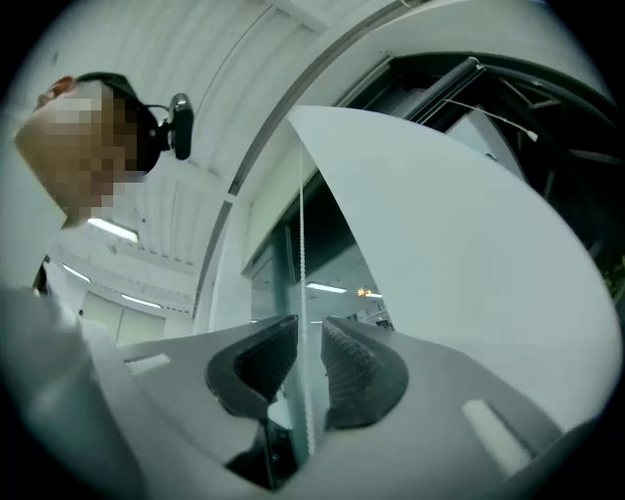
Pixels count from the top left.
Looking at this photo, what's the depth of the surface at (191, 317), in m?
Approx. 3.640 m

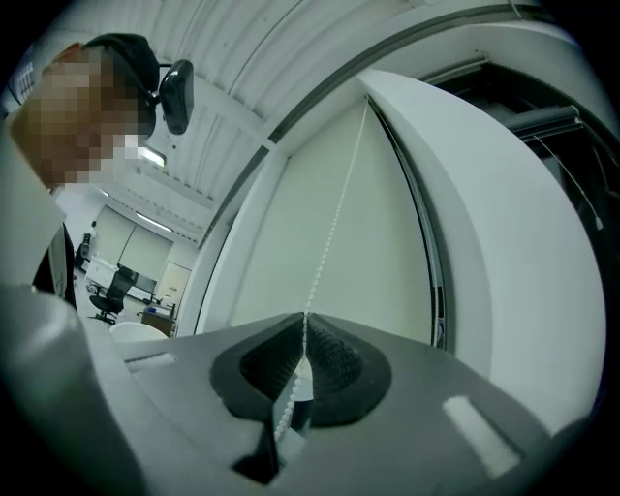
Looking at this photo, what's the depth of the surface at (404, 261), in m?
Approx. 0.227 m

